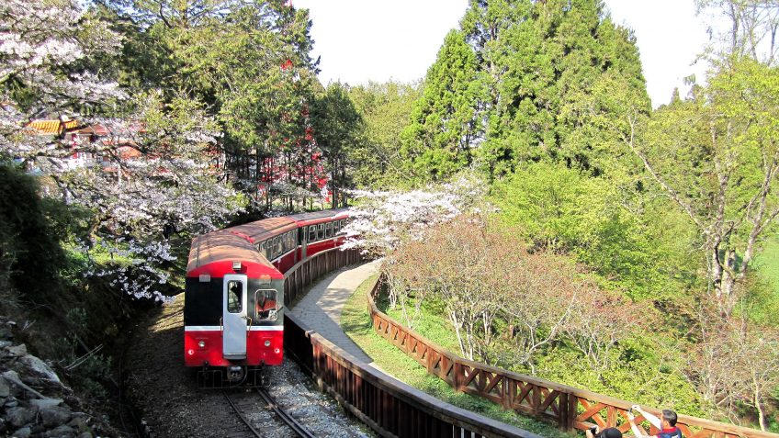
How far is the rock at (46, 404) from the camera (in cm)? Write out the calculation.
Edges: (30, 403), (62, 401)
Real size: about 32.3 cm
Apparent size = sqrt((62 - 30)^2 + (403 - 401)^2) = 32 px
Focal length: about 560 px
Depth = focal length * real size / apparent size = 560 * 32.3 / 32 = 565.2 cm
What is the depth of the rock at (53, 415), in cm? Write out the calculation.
Edges: (40, 420), (71, 412)
Real size: about 30.4 cm
Apparent size = sqrt((71 - 40)^2 + (420 - 412)^2) = 32 px
Depth = focal length * real size / apparent size = 560 * 30.4 / 32 = 532.0 cm
